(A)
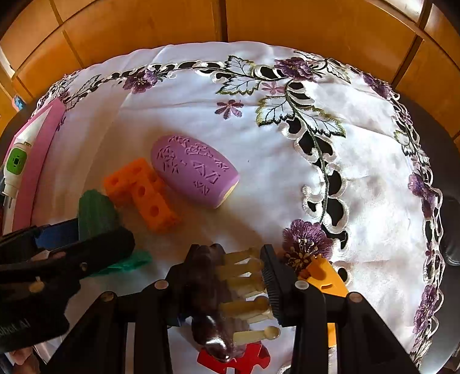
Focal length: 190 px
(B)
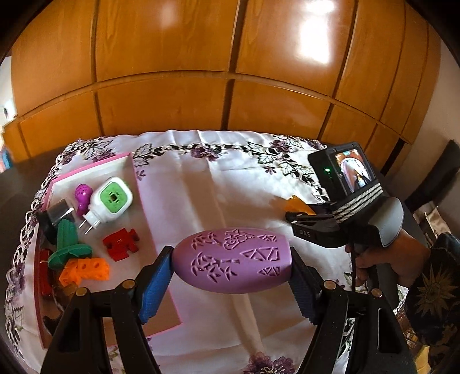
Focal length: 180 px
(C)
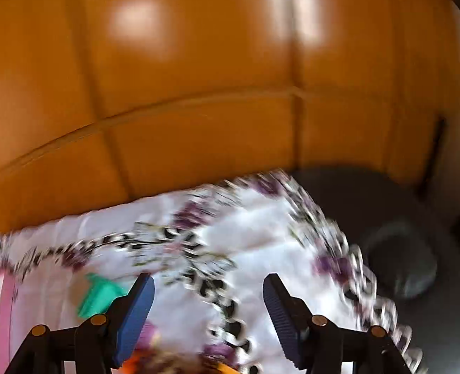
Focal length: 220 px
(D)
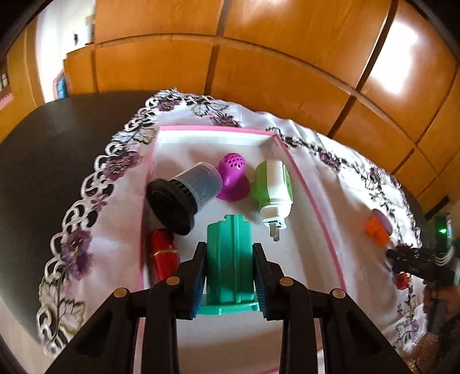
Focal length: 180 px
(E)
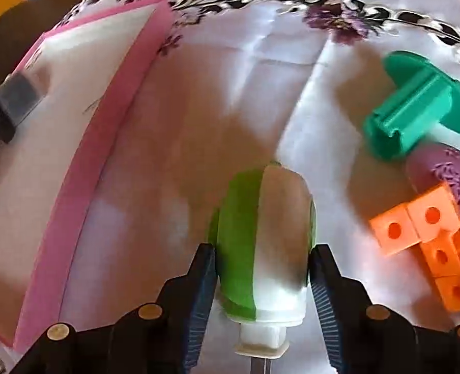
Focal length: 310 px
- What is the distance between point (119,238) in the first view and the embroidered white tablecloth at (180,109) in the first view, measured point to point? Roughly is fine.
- about 14 cm
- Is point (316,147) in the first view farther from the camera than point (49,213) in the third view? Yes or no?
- no
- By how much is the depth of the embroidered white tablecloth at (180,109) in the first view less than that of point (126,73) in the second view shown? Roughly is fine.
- 13 cm
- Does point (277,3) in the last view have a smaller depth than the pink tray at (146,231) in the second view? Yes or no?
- no
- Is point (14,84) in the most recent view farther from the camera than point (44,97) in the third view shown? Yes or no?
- no
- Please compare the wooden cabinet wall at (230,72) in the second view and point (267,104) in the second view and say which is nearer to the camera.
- the wooden cabinet wall at (230,72) in the second view
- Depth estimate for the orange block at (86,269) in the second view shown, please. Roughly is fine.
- about 14 cm
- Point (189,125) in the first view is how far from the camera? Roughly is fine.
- about 17 cm
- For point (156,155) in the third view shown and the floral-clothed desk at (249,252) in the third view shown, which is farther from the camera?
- point (156,155) in the third view shown
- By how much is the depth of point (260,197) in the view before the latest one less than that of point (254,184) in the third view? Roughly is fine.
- 22 cm
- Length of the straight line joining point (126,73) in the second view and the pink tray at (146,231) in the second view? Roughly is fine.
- about 42 cm
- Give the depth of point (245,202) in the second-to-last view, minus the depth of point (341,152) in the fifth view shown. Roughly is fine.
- 4 cm
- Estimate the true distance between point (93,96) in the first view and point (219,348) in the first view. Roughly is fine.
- about 33 cm
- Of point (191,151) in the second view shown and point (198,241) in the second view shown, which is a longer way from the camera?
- point (191,151) in the second view shown
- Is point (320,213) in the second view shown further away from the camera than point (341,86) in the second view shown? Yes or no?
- no
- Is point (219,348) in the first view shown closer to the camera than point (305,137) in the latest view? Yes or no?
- yes
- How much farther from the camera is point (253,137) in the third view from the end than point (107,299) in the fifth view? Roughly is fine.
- 28 cm
